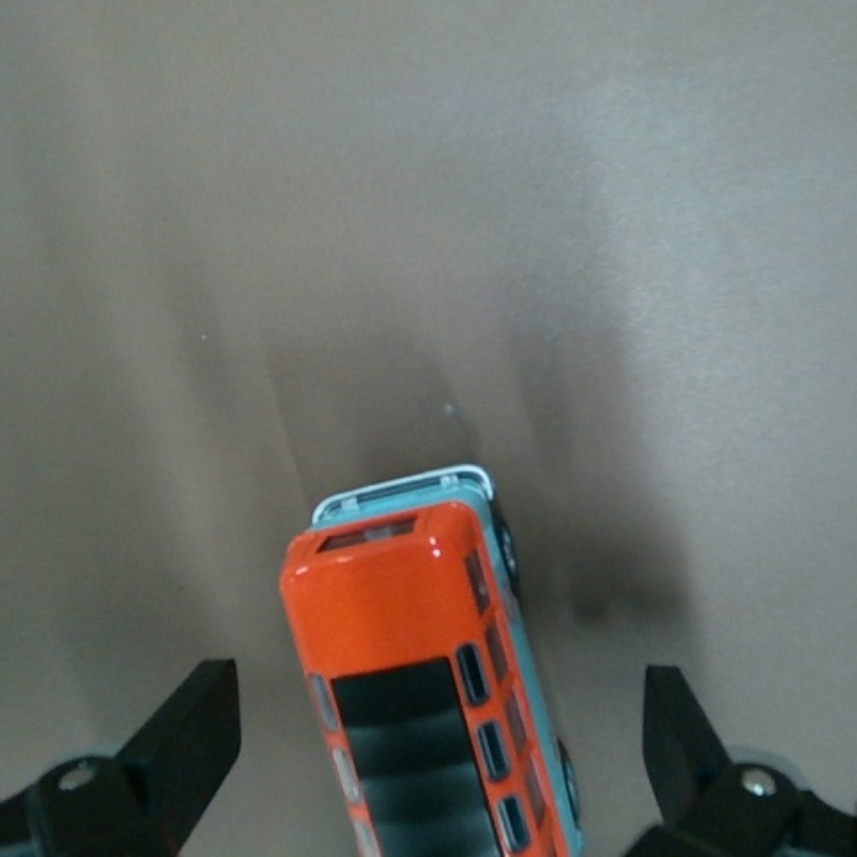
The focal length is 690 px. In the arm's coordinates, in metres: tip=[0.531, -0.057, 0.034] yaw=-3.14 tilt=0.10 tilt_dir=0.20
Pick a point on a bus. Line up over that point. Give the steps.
Bus: pixel (427, 697)
Spot straight below the gripper: (448, 682)
Offset right in the picture ≈ -0.001 m
Offset up in the picture ≈ 0.009 m (as if seen from straight overhead; perspective puts the point's pixel below the landing spot)
Picture right, in the arm's axes = (cos(yaw), sin(yaw)) = (cos(-3.14), sin(-3.14)) = (-1.000, -0.002)
Picture up, in the arm's axes = (-sin(yaw), cos(yaw)) = (0.002, -1.000)
Move = offset right * picture right + offset up * picture up = -0.001 * (-1.000, -0.002) + 0.009 * (0.002, -1.000) = (0.001, -0.009) m
New position = tip + move = (0.531, -0.057) + (0.001, -0.009) = (0.532, -0.066) m
Length of the move = sqrt(0.001^2 + (-0.009)^2) = 0.009 m
Already lined up (within 0.02 m)? 0.009 < 0.02, so yes
